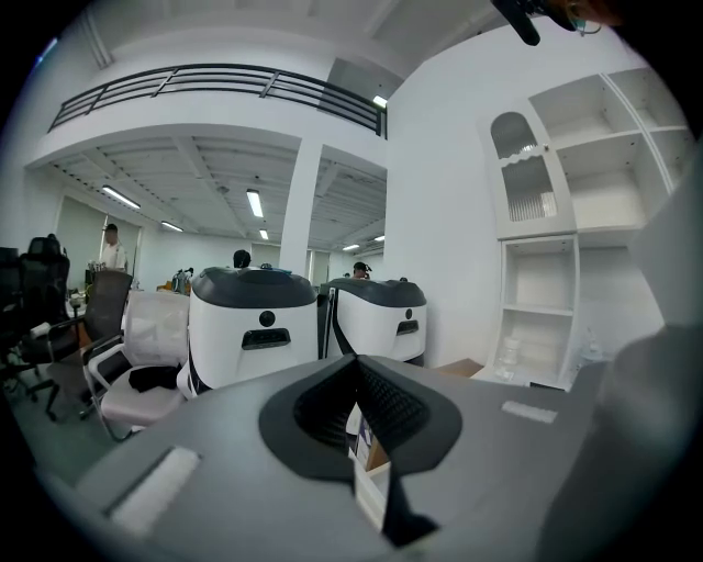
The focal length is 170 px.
1. What distance is pixel (x=218, y=304) from the camera at in centimeters?
41 cm
2. For this image, determine the depth of pixel (x=452, y=287). Give it in centimeters.
92 cm
3. Q: distance between pixel (x=368, y=150) and pixel (x=374, y=262) in centimeters?
395 cm
4. If I'm looking through this camera, how far away is pixel (x=368, y=150) in centimeters?
151 cm
5. Straight-line distance, pixel (x=439, y=267) to pixel (x=452, y=287) in centimeters?
16 cm
